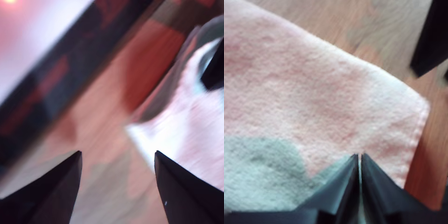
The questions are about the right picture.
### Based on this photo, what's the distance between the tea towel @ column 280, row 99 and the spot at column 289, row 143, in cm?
2.6 centimeters.

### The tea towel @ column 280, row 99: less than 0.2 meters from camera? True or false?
True.

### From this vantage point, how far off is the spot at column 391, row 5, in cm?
22.6 centimeters.

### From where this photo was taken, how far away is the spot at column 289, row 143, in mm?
134 millimeters.

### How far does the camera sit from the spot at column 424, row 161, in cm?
16.2 centimeters.

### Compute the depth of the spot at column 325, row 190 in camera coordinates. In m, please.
0.094 meters.

